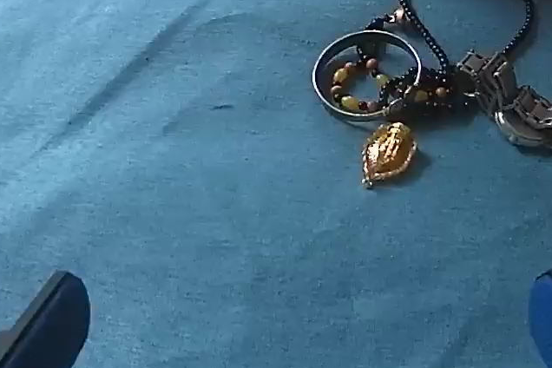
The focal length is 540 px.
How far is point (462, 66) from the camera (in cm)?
22.6
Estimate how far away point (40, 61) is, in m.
0.26
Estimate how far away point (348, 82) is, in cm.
24.2
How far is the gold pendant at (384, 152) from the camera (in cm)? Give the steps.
Real size ≈ 2.4 cm
Endpoints: (361, 162), (415, 140)
Apparent size = √((415 - 361)² + (162 - 140)²) = 58 px
Distance = focal length × real size / apparent size = 540 × 2.4 / 58 = 22.3 cm
